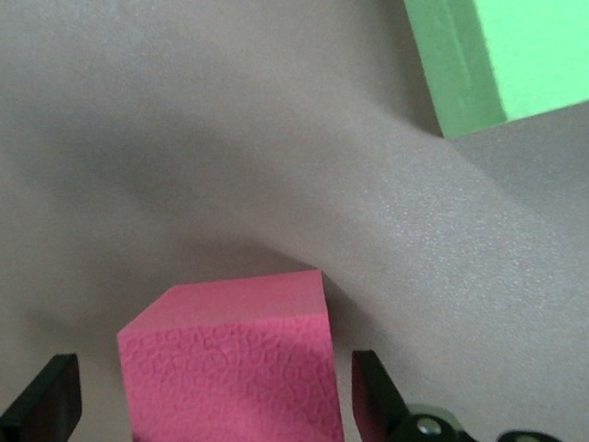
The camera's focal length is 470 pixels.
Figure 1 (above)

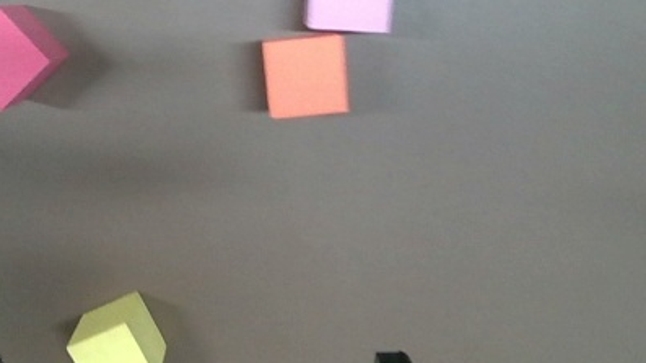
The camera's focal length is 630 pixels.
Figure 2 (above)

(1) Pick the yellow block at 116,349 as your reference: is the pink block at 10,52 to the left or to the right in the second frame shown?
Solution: Left.
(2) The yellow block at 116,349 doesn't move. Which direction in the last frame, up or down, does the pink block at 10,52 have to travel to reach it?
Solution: Down.
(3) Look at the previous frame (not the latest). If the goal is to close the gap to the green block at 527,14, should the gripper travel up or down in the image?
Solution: Up.
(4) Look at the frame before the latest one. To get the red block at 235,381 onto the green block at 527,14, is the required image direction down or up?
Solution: Up.
